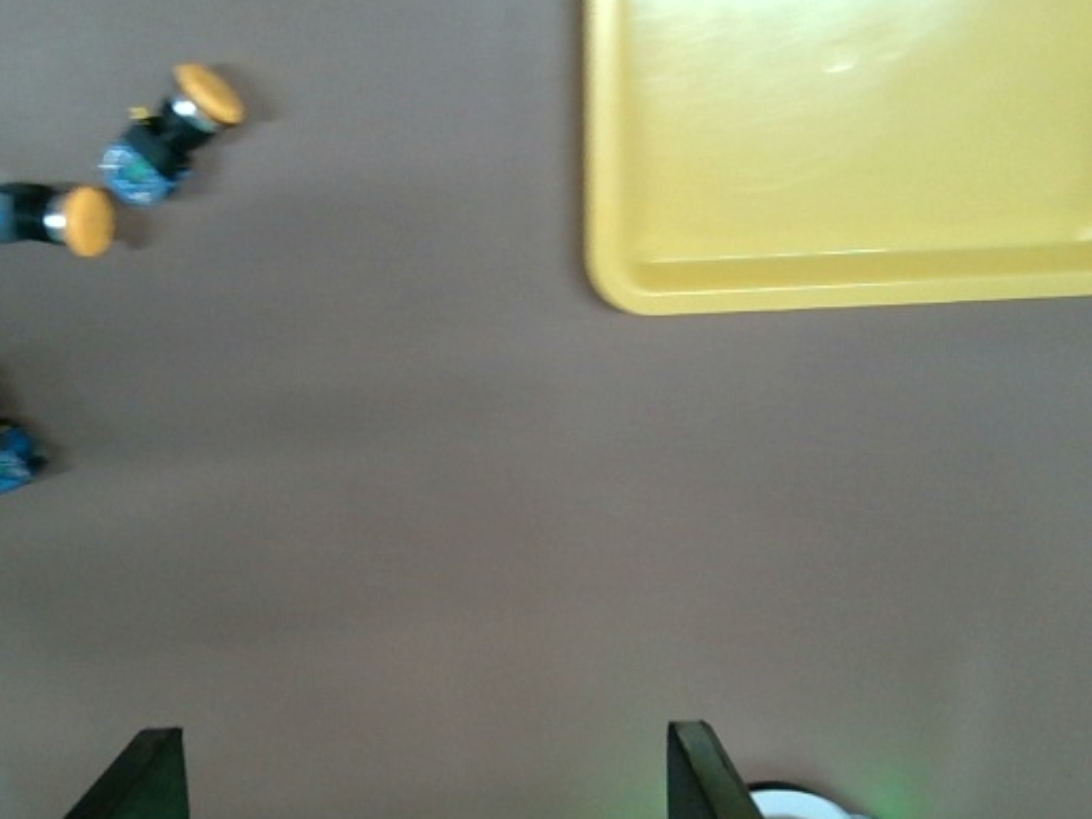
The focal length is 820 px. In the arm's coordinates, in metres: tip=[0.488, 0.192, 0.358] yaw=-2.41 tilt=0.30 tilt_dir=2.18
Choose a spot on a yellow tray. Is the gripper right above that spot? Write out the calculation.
Yellow tray: at (836, 119)
Going straight down, the gripper lands at: (479, 300)
Offset right in the image ~ 0.198 m
Offset up in the image ~ 0.103 m
Image right, in the arm's axes = (cos(yaw), sin(yaw)) = (cos(-2.41), sin(-2.41)) = (-0.744, -0.668)
Image up, in the arm's axes = (-sin(yaw), cos(yaw)) = (0.668, -0.744)
Move = offset right * image right + offset up * image up = 0.198 * (-0.744, -0.668) + 0.103 * (0.668, -0.744) = (-0.079, -0.209) m
Target = tip + move = (0.488, 0.192) + (-0.079, -0.209) = (0.409, -0.017) m
Length of the move = sqrt((-0.079)**2 + (-0.209)**2) = 0.223 m
Lined up (within 0.02 m)? 0.223 >= 0.02, so no
